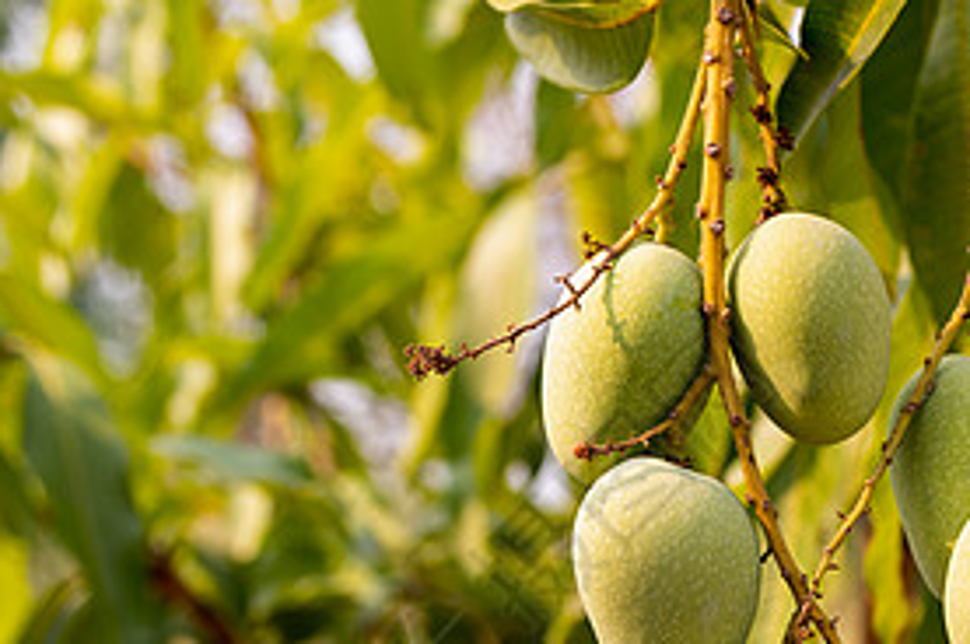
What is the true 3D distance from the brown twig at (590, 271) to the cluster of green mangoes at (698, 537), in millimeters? 113 millimeters.
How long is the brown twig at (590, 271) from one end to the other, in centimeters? 14.1 centimeters.
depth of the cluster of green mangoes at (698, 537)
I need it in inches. 31.5 inches.
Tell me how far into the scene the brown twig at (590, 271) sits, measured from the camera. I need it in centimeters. 84.9 centimeters.
